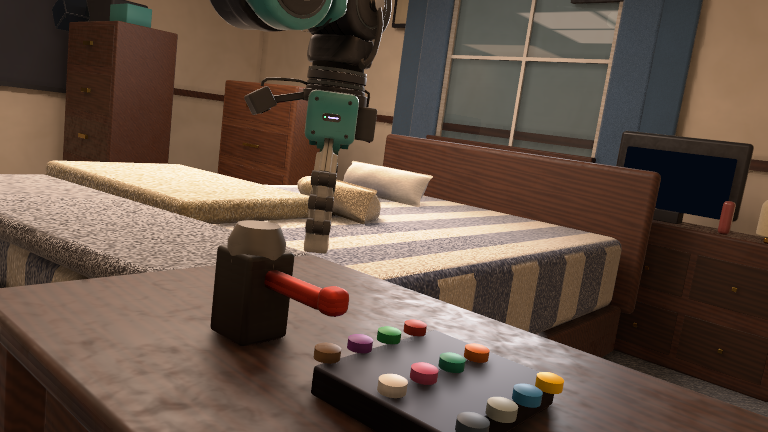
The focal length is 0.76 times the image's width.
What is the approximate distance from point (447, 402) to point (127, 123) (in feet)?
13.405

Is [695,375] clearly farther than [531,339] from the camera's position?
Yes

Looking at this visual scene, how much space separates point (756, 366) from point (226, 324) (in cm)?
275.8

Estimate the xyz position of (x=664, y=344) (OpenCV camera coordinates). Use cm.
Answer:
(138.6, 63.5, 291.1)

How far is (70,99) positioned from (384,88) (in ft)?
8.012

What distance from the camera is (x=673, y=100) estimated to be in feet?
11.361

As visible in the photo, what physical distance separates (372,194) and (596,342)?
4.236 feet

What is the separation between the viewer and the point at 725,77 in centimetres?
334.6

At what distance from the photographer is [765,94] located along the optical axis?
3224 mm

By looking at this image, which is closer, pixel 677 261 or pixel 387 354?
pixel 387 354

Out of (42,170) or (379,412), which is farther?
(42,170)

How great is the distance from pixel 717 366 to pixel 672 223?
2.345 ft

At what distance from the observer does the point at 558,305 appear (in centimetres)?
231.4

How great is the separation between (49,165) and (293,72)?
3741mm

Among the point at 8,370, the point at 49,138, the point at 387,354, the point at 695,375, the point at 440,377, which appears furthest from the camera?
the point at 49,138

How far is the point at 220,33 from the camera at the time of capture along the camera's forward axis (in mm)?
5664

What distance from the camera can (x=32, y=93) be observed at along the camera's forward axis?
456.2 centimetres

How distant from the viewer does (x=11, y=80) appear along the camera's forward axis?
4396mm

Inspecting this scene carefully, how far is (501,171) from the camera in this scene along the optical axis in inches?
128.46

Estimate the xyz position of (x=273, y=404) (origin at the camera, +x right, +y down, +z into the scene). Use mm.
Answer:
(-107, 182, 570)

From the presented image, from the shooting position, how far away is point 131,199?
1.903m

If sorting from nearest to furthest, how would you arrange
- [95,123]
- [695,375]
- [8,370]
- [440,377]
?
[440,377]
[8,370]
[695,375]
[95,123]

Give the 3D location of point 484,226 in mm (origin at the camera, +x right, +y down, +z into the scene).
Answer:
(442, 46, 2588)
